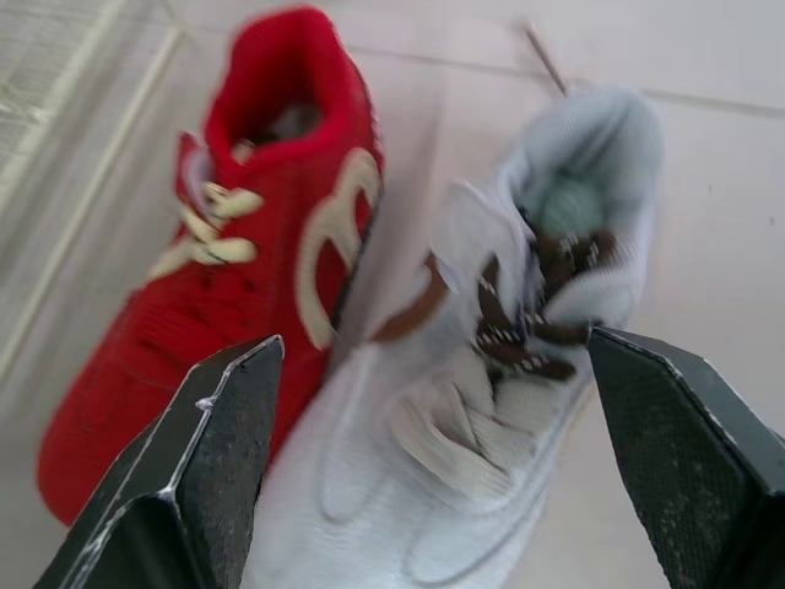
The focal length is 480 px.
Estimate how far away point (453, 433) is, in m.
0.127
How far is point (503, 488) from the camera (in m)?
0.126
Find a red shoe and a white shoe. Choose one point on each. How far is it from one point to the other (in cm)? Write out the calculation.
Red shoe: pixel (244, 319), depth ≈ 13.6 cm
White shoe: pixel (465, 406), depth ≈ 12.7 cm
Gap across the image ≈ 6.5 cm
Depth gap = 13.6 − 12.7 = 0.9 cm
Straight-line distance = √(gap across the image² + depth gap²) = √(6.5² + 0.9²) = 6.6 cm
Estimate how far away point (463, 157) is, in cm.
20.0
